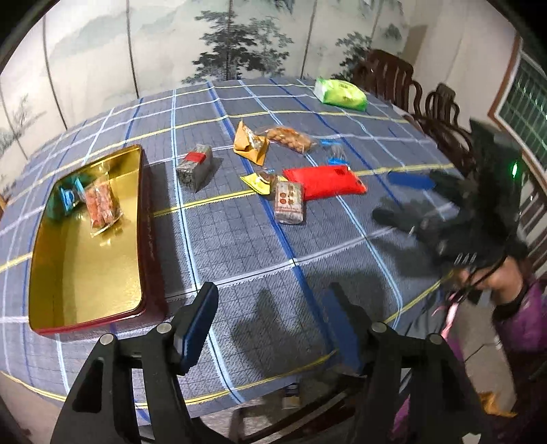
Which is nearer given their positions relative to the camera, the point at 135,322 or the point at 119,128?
the point at 135,322

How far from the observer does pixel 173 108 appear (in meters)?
0.398

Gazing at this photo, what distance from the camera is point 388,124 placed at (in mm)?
480

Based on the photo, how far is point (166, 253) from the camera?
0.209m

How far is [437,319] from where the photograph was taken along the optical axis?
19.6cm

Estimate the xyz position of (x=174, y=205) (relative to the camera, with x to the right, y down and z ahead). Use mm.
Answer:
(-123, -34, 244)

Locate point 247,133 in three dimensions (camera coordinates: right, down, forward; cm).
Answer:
(-3.7, -14.7, 28.9)

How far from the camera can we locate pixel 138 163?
0.852 ft

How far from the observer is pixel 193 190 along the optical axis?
25.6 cm

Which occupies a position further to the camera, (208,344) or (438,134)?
(438,134)

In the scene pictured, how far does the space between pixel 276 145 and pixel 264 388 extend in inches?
13.30

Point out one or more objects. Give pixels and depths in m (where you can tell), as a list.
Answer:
- counter [239,238]: 0.229 m
- teal packet [66,200]
- gold-lined toffee tin [144,238]: 0.171 m
- orange snack pack [102,204]: 0.209 m

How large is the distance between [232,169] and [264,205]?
8.0cm

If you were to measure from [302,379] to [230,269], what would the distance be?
0.425 feet

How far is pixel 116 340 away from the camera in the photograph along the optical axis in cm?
6.4

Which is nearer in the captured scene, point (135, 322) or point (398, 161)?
point (135, 322)

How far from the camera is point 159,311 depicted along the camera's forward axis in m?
0.158

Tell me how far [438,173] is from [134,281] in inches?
14.59
